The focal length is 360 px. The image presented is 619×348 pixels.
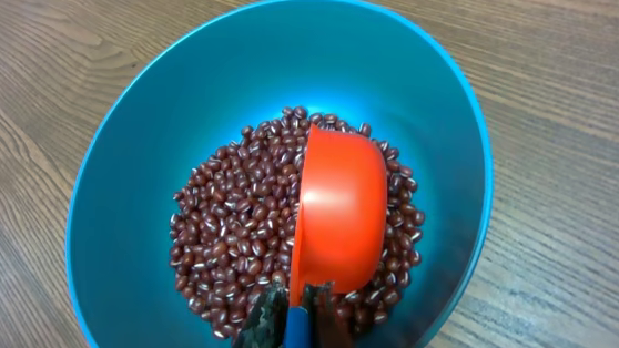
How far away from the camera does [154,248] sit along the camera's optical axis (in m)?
0.18

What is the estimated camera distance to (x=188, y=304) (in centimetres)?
16.6

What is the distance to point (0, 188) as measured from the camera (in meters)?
0.33

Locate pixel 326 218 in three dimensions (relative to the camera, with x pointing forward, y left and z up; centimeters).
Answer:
(11.1, -0.5, -1.4)

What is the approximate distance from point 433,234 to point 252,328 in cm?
10.6

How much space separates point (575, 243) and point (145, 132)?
22.7 centimetres

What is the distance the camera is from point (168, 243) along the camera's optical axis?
18.5 cm

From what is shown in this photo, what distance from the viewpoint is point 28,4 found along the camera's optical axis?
456 millimetres

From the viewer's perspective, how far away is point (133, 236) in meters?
0.17

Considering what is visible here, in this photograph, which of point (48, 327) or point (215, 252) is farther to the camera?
point (48, 327)

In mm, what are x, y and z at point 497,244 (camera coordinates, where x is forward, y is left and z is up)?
(194, -101, -38)

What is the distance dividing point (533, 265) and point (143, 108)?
0.21 metres

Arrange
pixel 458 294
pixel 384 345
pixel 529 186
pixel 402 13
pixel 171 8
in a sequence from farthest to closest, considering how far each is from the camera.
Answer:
pixel 171 8 > pixel 402 13 > pixel 529 186 > pixel 384 345 > pixel 458 294

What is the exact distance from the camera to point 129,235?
17.0 cm

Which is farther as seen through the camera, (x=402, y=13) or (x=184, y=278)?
(x=402, y=13)

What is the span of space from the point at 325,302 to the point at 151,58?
0.33 meters

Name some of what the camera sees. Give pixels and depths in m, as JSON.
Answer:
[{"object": "red scoop", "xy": [341, 206], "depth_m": 0.112}, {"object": "blue bowl", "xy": [176, 113], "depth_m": 0.192}]

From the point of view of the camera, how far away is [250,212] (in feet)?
0.58
